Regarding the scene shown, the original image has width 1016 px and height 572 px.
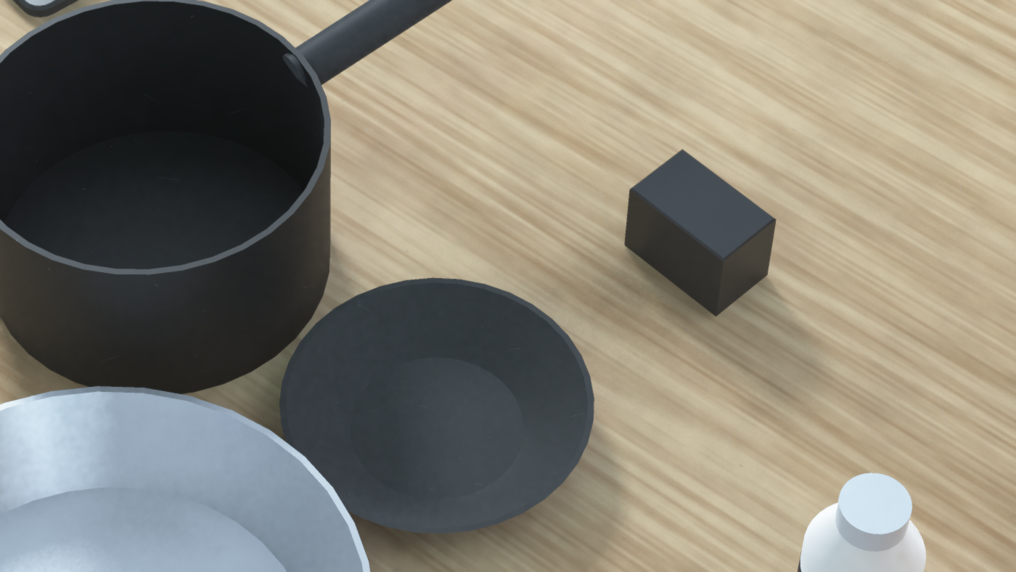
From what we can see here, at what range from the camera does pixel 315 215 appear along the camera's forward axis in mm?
1301

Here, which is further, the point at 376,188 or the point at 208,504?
the point at 376,188

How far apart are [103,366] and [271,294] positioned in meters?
0.085

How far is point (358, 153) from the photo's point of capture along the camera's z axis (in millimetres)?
1420

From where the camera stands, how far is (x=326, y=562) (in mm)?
1240

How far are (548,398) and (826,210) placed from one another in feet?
0.618

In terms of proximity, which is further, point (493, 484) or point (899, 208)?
point (899, 208)

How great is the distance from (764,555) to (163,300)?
11.57 inches

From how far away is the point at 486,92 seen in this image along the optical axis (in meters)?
1.448

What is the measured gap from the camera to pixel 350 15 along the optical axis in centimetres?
134.2

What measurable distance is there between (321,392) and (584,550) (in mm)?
144

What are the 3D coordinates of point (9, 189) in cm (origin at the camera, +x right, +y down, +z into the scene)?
(-24.3, -4.7, 137.7)

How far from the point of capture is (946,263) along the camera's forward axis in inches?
54.56

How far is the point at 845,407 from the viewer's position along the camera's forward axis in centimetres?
133.0

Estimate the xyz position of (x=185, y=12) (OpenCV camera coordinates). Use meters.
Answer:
(-0.155, -0.131, 1.355)

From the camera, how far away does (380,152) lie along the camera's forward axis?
1.421 m
